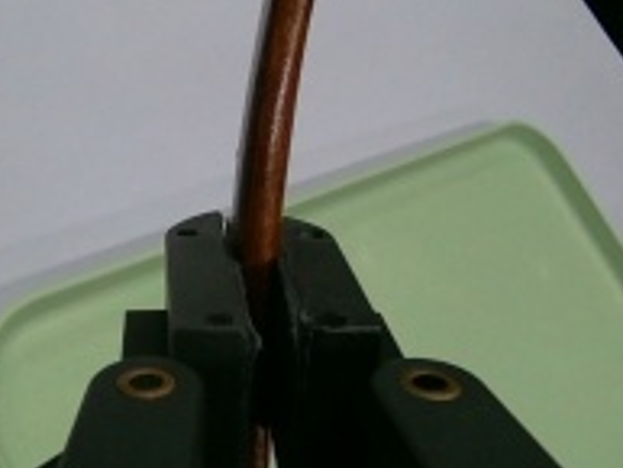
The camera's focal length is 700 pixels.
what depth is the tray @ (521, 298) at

38.6 centimetres

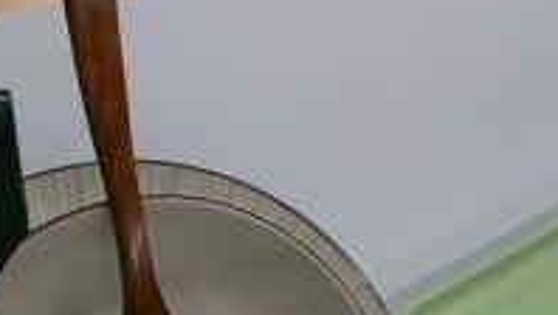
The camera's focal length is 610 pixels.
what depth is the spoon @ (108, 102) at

17.3 centimetres

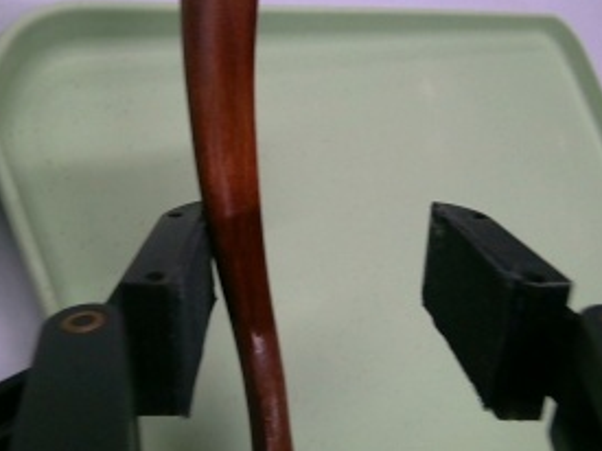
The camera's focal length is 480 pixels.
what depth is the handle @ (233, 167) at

8.8 centimetres

